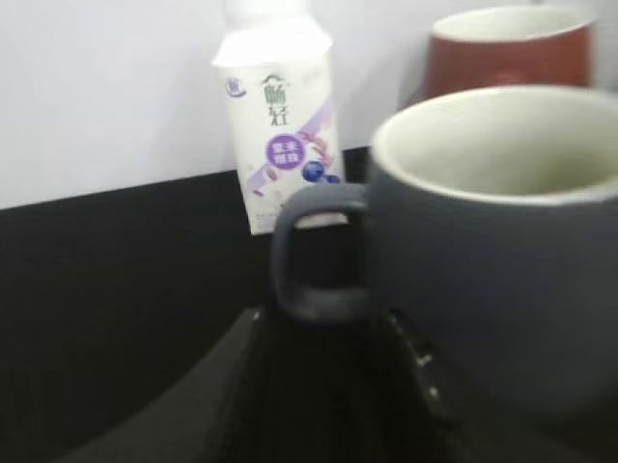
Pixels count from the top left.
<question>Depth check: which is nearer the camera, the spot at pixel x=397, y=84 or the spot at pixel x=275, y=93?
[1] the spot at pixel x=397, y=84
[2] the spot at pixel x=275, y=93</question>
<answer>[2] the spot at pixel x=275, y=93</answer>
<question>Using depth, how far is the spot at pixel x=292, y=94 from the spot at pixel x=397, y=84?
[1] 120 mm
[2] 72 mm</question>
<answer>[1] 120 mm</answer>
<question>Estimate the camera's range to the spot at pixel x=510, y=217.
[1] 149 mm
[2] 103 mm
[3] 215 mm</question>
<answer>[2] 103 mm</answer>
